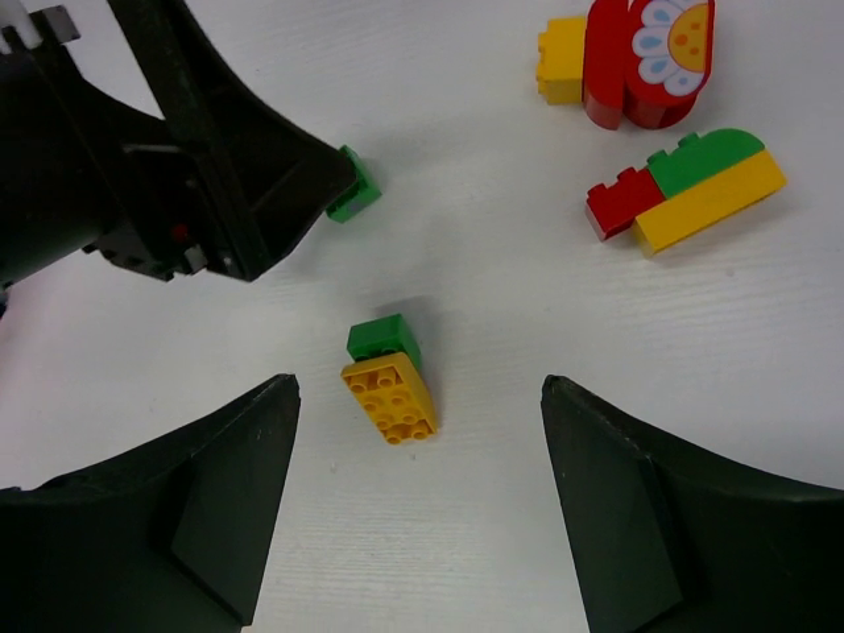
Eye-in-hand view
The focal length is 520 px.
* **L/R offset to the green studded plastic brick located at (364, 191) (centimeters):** 3.2 left
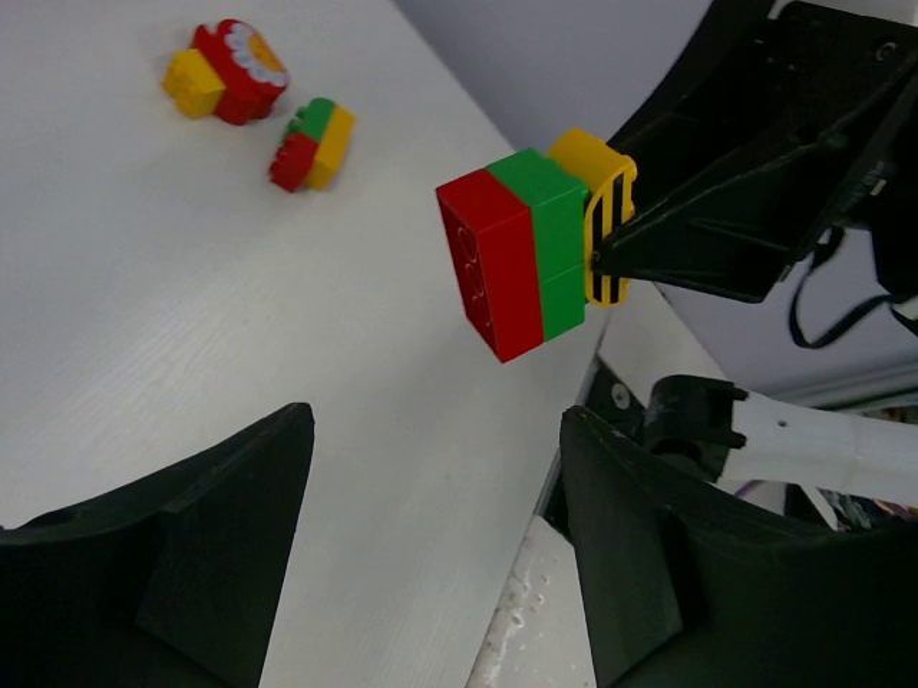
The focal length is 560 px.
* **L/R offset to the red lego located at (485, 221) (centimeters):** 1.5 right
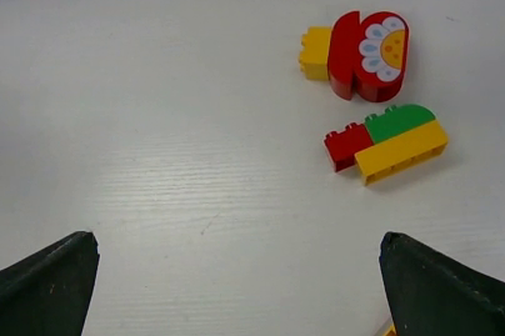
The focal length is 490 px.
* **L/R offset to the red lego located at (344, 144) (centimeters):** 7.8 right
